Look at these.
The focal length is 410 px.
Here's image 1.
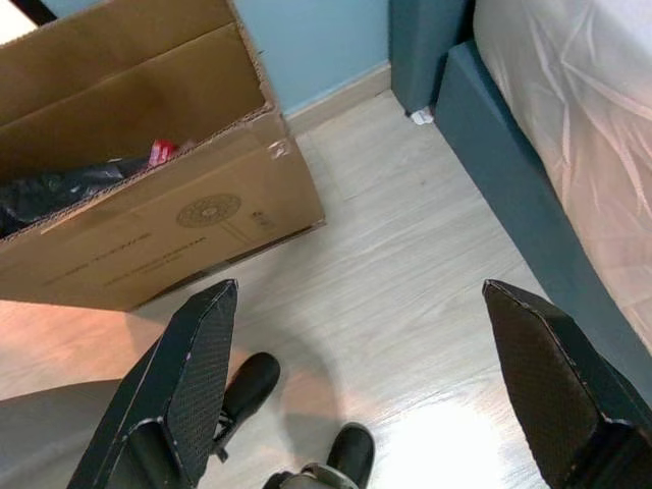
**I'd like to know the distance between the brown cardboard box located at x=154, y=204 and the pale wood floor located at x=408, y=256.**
Best guess: 42.4 centimetres.

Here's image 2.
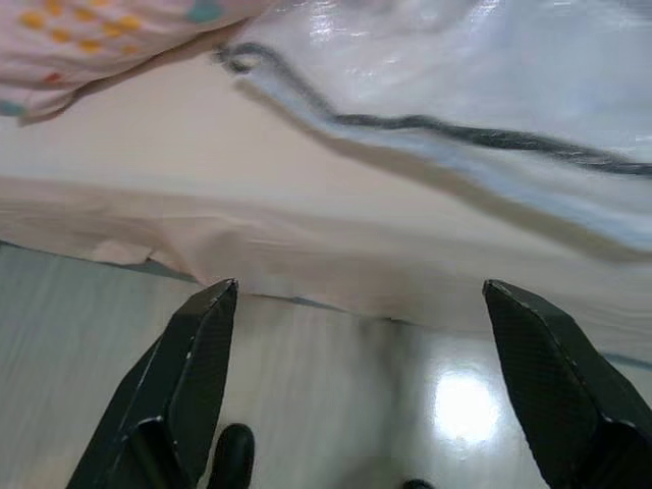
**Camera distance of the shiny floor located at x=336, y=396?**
That's 70.9 centimetres.

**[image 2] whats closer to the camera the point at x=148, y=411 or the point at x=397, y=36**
It looks like the point at x=148, y=411 is nearer.

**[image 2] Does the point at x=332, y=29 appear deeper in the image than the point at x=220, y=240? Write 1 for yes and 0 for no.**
0

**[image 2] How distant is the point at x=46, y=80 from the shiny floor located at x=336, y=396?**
Roughly 59.6 centimetres in a straight line.

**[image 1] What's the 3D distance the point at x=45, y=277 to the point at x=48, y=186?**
roughly 15.4 centimetres

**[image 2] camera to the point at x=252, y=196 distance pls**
Somewhere near 36.1 centimetres.

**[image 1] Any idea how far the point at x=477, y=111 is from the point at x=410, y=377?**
About 40.7 centimetres apart.

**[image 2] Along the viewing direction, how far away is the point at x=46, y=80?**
39.0 centimetres, roughly.

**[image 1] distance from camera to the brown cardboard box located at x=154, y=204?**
It's about 38.8 centimetres away.

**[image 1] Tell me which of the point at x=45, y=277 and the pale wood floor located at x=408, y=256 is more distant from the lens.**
The pale wood floor located at x=408, y=256, it's more distant.

